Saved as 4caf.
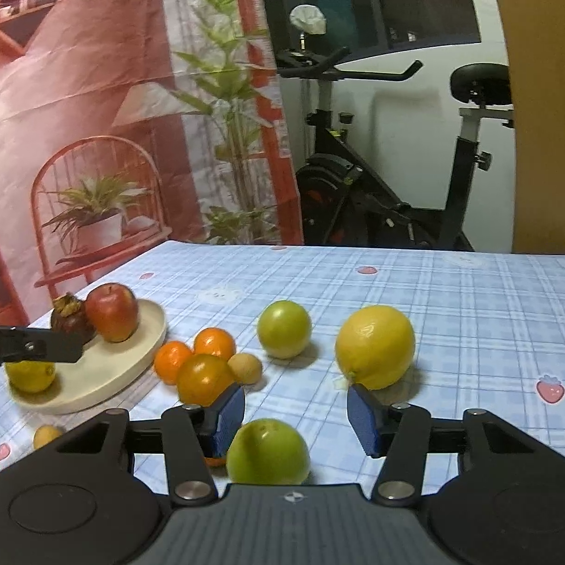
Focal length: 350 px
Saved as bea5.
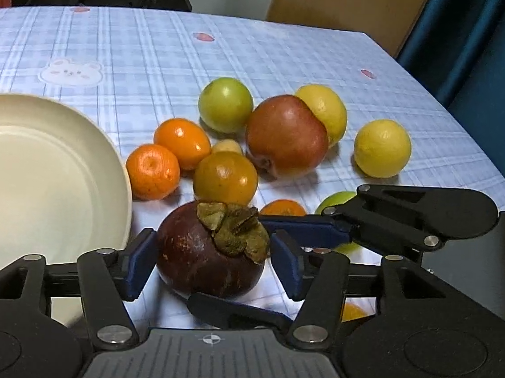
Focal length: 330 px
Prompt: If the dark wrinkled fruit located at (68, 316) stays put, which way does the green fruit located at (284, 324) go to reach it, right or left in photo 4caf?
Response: left

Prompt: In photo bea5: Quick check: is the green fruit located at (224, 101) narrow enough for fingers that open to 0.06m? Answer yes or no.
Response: yes

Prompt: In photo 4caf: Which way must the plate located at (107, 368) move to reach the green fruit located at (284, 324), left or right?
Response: right

